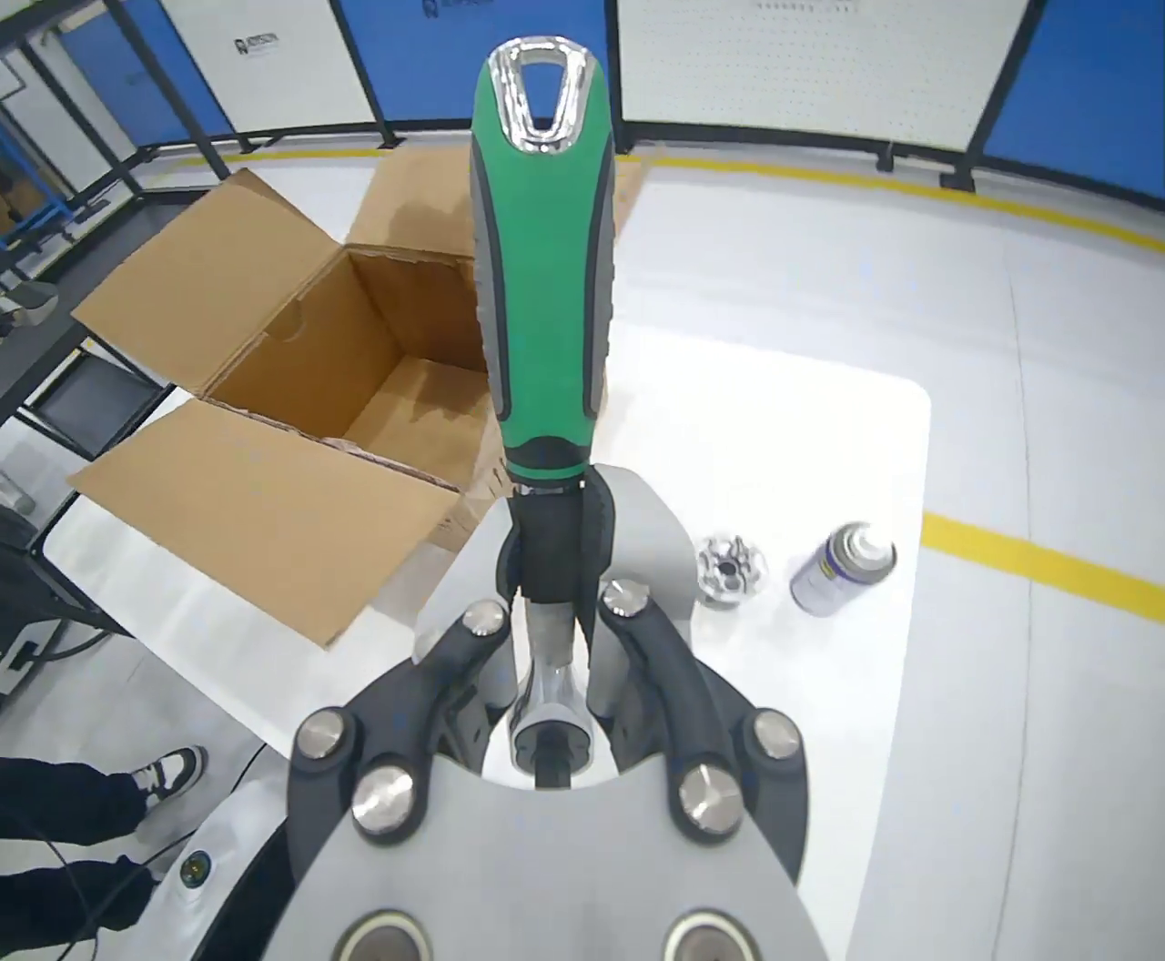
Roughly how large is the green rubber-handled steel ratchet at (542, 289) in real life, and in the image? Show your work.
Physical size ≈ 8.8 cm
Opposite edges: (542, 36), (542, 487)
Apparent size = 487 - 36 = 451 px
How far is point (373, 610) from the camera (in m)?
0.43
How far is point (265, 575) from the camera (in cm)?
24.6
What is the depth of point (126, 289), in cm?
35.8
